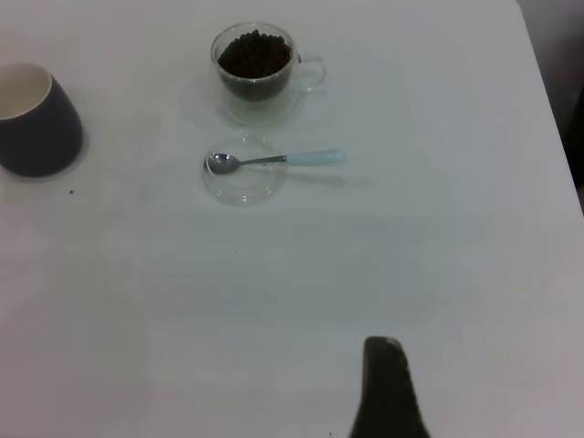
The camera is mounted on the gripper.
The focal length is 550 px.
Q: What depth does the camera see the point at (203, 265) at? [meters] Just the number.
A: 0.524
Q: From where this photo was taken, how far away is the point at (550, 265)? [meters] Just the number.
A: 0.515
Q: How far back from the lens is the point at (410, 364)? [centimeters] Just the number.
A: 46.9
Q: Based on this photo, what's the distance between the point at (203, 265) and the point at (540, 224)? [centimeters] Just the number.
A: 32.6
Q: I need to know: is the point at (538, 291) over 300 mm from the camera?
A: Yes
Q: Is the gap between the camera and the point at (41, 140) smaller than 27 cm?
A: No
